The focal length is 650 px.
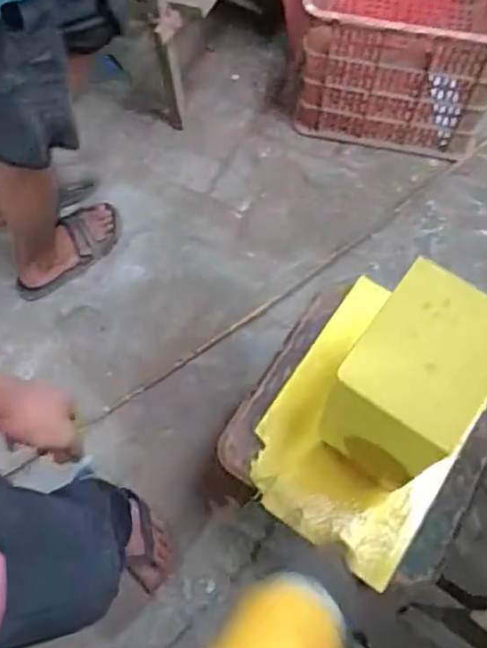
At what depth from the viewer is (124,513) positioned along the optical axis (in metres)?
1.19

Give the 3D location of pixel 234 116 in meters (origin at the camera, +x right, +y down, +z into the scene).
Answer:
(-0.022, -0.515, 1.578)

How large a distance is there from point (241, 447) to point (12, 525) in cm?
28.9

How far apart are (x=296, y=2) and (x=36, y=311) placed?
37.14 inches

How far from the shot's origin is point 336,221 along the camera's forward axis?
1452 mm

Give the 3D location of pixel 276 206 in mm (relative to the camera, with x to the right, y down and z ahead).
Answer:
(75, -267, 1471)

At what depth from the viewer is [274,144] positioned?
61.19 inches

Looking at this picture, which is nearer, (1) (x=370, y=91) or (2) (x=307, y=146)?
(1) (x=370, y=91)

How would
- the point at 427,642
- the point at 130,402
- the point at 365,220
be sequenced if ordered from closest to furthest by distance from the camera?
the point at 427,642 < the point at 130,402 < the point at 365,220

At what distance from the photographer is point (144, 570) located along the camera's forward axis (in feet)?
3.85

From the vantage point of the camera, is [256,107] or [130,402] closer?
[130,402]

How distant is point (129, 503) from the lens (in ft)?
3.96

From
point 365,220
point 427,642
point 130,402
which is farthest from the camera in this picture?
point 365,220

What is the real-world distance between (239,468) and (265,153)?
952 millimetres

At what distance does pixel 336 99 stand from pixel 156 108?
461mm

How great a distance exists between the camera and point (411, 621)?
3.677ft

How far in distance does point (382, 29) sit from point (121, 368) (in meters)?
0.84

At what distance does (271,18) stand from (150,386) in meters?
0.97

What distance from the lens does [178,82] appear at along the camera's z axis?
1562mm

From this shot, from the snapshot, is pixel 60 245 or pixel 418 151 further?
pixel 418 151

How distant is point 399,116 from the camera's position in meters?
1.43

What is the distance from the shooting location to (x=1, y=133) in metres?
0.86

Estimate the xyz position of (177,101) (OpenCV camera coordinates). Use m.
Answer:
(-0.166, -0.557, 1.595)
